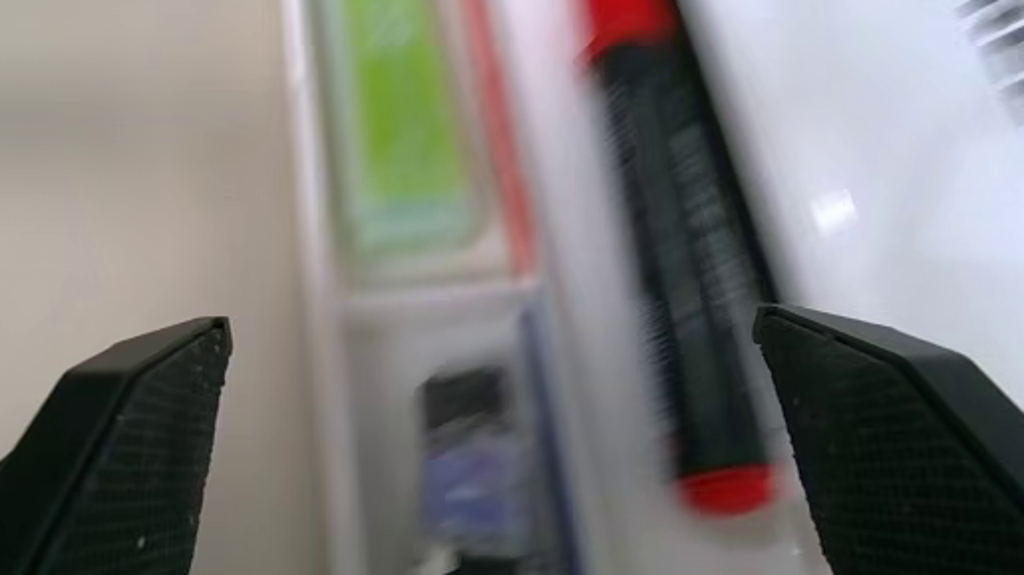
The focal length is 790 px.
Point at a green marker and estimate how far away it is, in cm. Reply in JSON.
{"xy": [408, 199], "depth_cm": 15.3}
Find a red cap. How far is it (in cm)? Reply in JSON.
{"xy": [629, 4], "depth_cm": 16.5}
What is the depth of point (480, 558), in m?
0.121
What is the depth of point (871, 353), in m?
0.076
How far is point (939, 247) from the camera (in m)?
0.126
